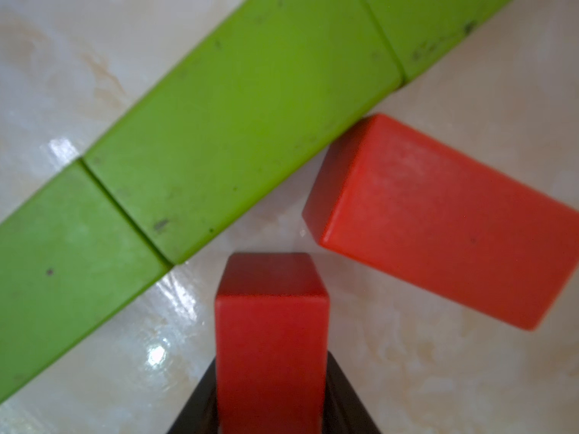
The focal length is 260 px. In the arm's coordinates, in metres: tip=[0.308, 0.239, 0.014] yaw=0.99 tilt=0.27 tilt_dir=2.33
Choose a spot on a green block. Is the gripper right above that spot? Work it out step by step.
Green block: pixel (65, 261)
Spot straight below the gripper: (269, 354)
Offset right in the image ≈ -0.047 m
Offset up in the image ≈ 0.049 m
Image right, in the arm's axes = (cos(yaw), sin(yaw)) = (cos(0.99), sin(0.99)) = (0.549, 0.836)
Image up, in the arm's axes = (-sin(yaw), cos(yaw)) = (-0.836, 0.549)
Move = offset right × image right + offset up × image up = -0.047 × (0.549, 0.836) + 0.049 × (-0.836, 0.549) = (-0.067, -0.012) m
New position = tip + move = (0.308, 0.239) + (-0.067, -0.012) = (0.241, 0.227) m
Distance to move = √((-0.067)² + (-0.012)²) = 0.068 m
Lined up (within 0.02 m)? 0.068 ≥ 0.02, so no
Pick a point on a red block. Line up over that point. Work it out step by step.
Red block: pixel (407, 207)
Spot straight below the gripper: (269, 354)
Offset right in the image ≈ 0.028 m
Offset up in the image ≈ 0.061 m
Image right, in the arm's axes = (cos(yaw), sin(yaw)) = (cos(0.99), sin(0.99)) = (0.549, 0.836)
Image up, in the arm's axes = (-sin(yaw), cos(yaw)) = (-0.836, 0.549)
Move = offset right × image right + offset up × image up = 0.028 × (0.549, 0.836) + 0.061 × (-0.836, 0.549) = (-0.036, 0.057) m
New position = tip + move = (0.308, 0.239) + (-0.036, 0.057) = (0.272, 0.296) m
Distance to move = √((-0.036)² + 0.057²) = 0.067 m
Lined up before the move (within 0.02 m)? 0.067 ≥ 0.02, so no
